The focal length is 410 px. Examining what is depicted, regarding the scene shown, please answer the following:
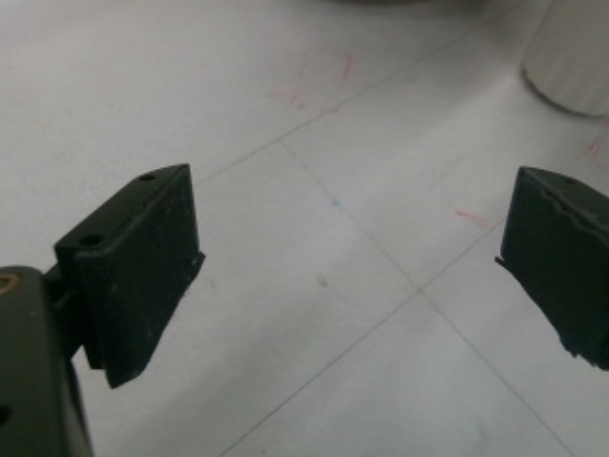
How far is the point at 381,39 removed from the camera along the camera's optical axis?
0.23 metres

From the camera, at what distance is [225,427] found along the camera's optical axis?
134mm

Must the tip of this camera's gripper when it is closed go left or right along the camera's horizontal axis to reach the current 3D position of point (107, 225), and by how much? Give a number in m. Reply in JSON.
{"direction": "left", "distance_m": 0.046}

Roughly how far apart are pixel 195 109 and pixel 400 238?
0.378ft

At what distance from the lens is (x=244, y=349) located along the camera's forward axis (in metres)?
0.15

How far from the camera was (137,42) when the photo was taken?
0.22 metres

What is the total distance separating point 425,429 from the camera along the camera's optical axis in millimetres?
134

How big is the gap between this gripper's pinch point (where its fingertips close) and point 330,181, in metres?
0.08

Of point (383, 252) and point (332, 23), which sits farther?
point (332, 23)

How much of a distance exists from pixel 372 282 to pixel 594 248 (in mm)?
92

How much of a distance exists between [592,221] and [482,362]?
0.285 feet

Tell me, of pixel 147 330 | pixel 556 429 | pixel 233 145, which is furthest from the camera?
pixel 233 145

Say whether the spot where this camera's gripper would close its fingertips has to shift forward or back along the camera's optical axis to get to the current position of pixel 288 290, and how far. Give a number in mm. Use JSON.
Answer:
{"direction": "forward", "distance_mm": 50}

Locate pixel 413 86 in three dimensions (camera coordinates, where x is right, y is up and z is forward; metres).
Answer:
(0.057, 0.073, 0.211)

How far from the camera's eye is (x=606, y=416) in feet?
0.44

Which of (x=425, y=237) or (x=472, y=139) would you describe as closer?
(x=425, y=237)

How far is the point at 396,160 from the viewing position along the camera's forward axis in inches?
7.40

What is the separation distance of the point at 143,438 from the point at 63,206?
3.88 inches

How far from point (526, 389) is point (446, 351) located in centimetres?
3.0

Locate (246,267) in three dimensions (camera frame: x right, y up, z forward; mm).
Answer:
(-22, -15, 162)

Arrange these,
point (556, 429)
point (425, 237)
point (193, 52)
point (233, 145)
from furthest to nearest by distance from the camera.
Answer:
point (193, 52)
point (233, 145)
point (425, 237)
point (556, 429)

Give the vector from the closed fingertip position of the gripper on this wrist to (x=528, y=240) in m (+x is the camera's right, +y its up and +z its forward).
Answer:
(0.042, -0.007, -0.015)

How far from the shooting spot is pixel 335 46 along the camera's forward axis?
224mm

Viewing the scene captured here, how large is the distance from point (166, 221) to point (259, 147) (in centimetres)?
10.6

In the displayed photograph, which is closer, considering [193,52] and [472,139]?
[472,139]

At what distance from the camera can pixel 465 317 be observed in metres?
0.15

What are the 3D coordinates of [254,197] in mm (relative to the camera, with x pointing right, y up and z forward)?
(-21, 13, 177)
